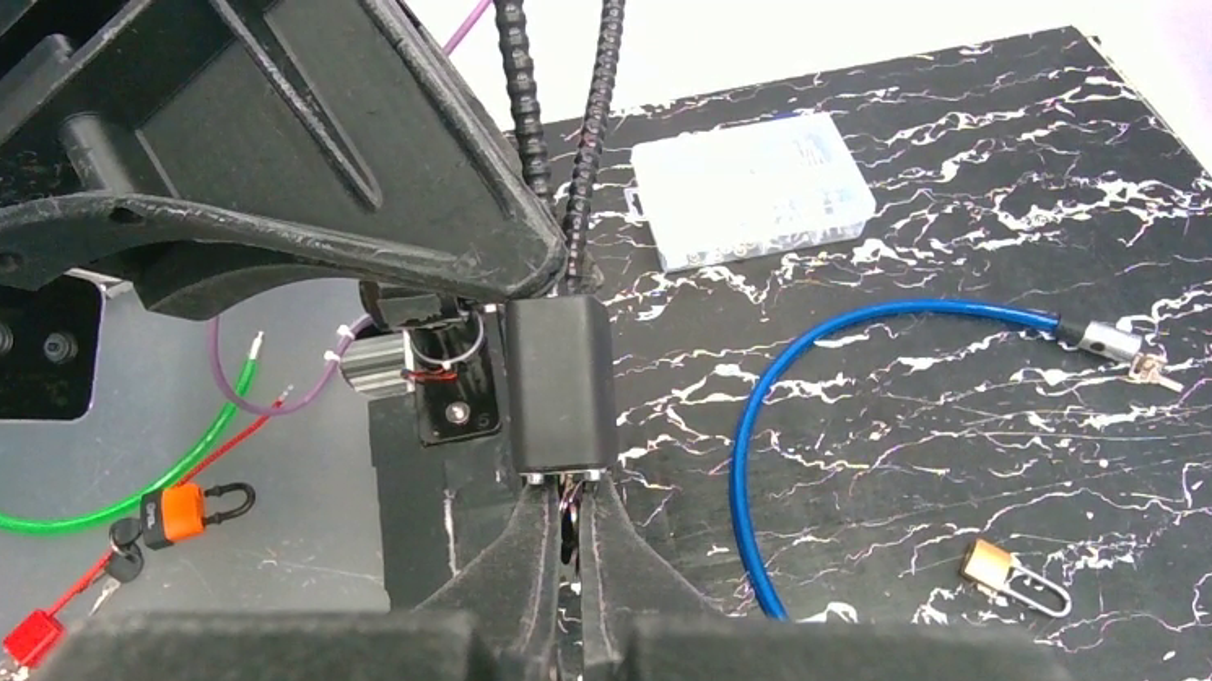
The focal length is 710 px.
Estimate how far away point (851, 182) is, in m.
0.658
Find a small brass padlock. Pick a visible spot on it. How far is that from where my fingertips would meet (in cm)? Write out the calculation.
Where the fingertips would meet: pixel (572, 488), depth ≈ 14.9 cm
Small brass padlock: pixel (989, 568), depth ≈ 50.4 cm
Forward = object depth − fingertip depth = 50.4 − 14.9 = 35.5 cm
Right of the fingertips ≈ 29.6 cm
Down from the fingertips ≈ 10.4 cm
Straight-line distance = √(forward² + right² + down²) = √(35.5² + 29.6² + 10.4²) = 47.4 cm
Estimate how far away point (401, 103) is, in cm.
12.7
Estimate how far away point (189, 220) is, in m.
0.129
